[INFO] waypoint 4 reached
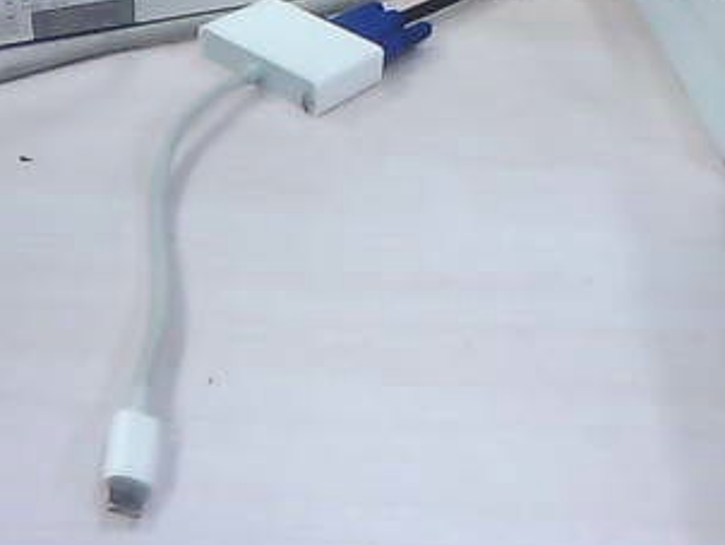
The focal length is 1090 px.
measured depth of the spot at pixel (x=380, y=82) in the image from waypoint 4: 16.4 in
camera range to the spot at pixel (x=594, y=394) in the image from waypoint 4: 11.7 in
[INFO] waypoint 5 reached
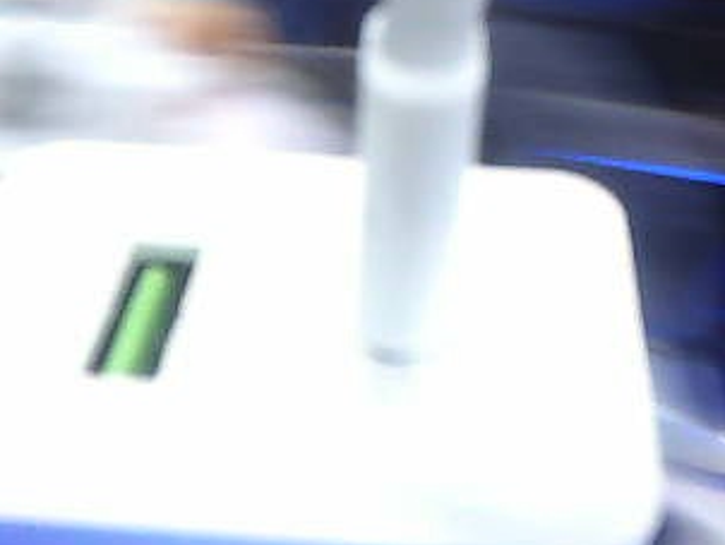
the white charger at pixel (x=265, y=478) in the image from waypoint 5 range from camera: 2.2 in
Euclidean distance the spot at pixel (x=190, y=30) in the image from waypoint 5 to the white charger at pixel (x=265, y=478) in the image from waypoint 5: 28.2 in
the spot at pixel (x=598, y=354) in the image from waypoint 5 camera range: 2.4 in
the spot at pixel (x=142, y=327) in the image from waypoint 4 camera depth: 12.0 in
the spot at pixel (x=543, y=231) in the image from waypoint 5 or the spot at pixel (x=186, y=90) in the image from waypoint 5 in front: the spot at pixel (x=543, y=231) in the image from waypoint 5
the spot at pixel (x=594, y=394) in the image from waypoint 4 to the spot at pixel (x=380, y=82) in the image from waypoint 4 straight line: 6.7 in
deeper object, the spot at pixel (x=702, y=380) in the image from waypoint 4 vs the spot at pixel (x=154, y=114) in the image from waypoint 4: the spot at pixel (x=154, y=114) in the image from waypoint 4
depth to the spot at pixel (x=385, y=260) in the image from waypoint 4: 13.1 in
